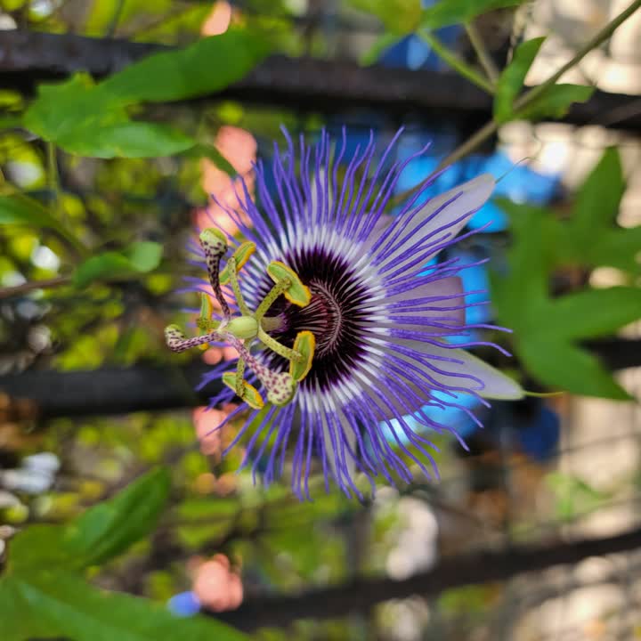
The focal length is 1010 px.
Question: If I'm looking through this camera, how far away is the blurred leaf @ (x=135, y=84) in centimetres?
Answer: about 18.9 centimetres

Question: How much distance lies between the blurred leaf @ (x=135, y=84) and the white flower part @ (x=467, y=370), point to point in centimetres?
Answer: about 8.1 centimetres

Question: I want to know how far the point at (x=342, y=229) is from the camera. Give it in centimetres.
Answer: about 20.5 centimetres

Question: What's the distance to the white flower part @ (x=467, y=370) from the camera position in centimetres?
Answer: about 18.5 centimetres

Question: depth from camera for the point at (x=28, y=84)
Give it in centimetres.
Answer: about 21.2 centimetres

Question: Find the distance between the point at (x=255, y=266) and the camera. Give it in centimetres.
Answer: about 22.2 centimetres

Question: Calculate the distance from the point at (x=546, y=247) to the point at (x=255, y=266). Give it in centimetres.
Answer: about 8.3 centimetres

